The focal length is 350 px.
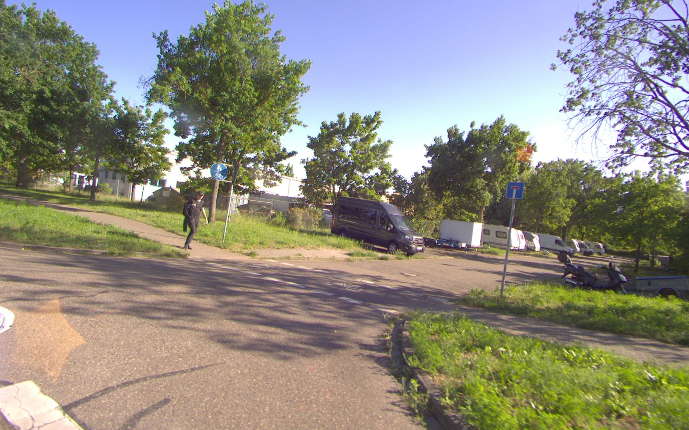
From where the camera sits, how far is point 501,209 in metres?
58.3

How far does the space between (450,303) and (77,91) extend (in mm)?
17538

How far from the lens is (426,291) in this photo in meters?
9.61

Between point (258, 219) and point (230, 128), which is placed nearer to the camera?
point (230, 128)

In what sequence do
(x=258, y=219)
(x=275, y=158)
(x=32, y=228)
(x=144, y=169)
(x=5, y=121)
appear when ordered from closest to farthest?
(x=32, y=228)
(x=5, y=121)
(x=258, y=219)
(x=275, y=158)
(x=144, y=169)

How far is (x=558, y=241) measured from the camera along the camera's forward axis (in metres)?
49.3

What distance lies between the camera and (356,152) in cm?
2644

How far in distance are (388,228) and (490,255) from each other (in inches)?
558

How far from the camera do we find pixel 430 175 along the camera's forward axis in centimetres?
3503

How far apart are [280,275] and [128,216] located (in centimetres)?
1129

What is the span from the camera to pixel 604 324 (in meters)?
6.95

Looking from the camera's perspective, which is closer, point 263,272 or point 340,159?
point 263,272

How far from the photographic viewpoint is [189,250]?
11.0 metres

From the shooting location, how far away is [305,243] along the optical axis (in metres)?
16.1

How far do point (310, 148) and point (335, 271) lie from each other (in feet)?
60.9

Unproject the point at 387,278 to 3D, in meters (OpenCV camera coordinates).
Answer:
(1.27, 1.61, 10.87)

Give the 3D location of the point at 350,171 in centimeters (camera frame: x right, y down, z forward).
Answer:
(33, -399, 2754)

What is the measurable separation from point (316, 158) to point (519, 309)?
2291 centimetres

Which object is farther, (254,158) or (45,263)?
(254,158)

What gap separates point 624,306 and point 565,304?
1.48 metres

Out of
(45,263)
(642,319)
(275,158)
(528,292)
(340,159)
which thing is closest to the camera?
(45,263)

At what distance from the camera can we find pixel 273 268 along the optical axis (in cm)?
984

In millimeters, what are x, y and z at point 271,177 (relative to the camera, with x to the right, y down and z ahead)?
(-5397, -3247, 25527)
